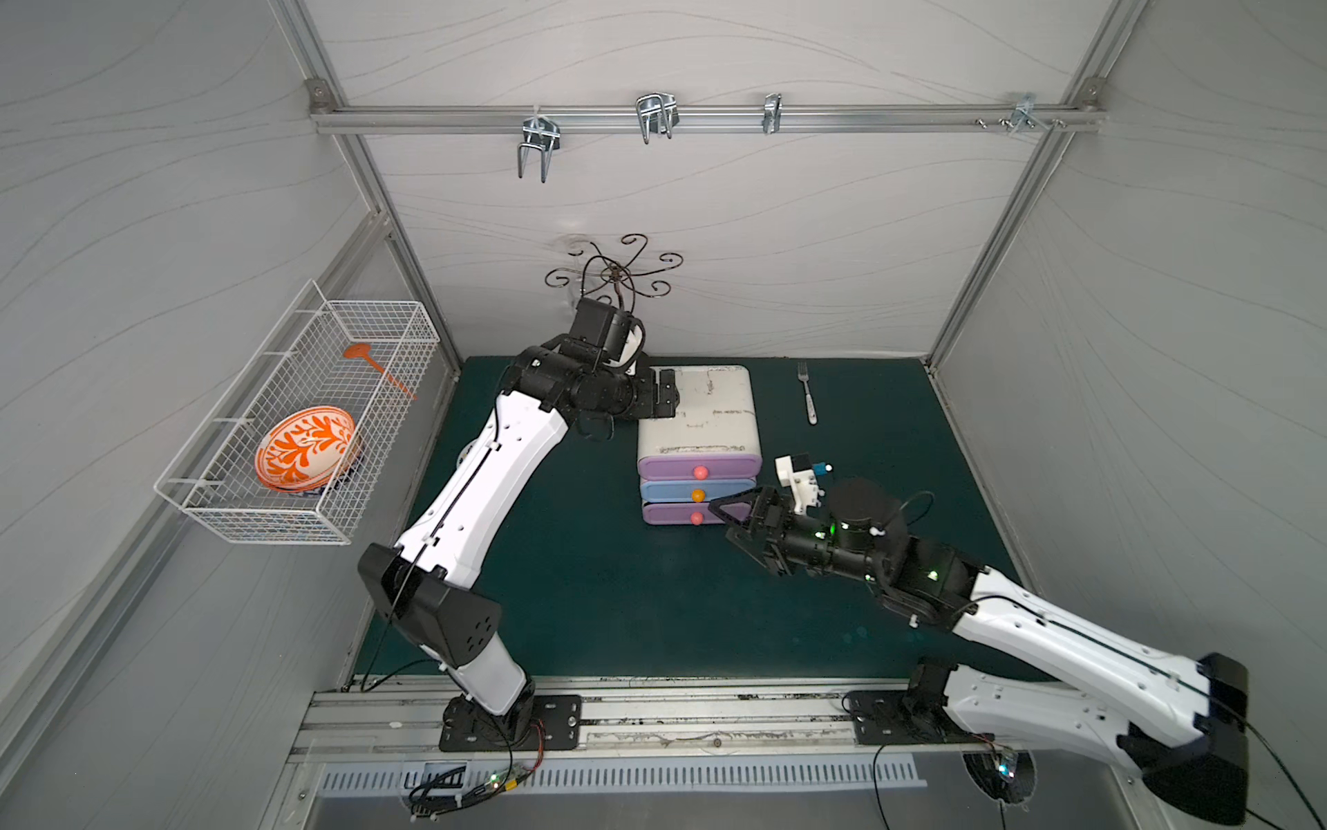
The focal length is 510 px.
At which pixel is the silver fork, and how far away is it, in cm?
(801, 368), 121.8 cm
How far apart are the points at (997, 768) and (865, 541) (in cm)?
51.3
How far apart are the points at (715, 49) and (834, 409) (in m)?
0.727
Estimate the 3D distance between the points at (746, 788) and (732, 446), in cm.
47.8
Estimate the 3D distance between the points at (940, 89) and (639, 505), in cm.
85.7
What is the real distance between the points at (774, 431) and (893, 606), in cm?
37.0
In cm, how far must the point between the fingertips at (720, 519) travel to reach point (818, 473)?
14.2
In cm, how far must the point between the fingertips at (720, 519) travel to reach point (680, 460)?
14.8
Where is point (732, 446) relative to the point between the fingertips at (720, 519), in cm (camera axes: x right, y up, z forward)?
2.9, 8.7, 12.2
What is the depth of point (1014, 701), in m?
0.577
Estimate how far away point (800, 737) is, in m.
0.740
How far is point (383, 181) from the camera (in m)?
0.905
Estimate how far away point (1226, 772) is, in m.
0.391
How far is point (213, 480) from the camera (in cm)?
57.6
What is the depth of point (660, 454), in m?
0.794
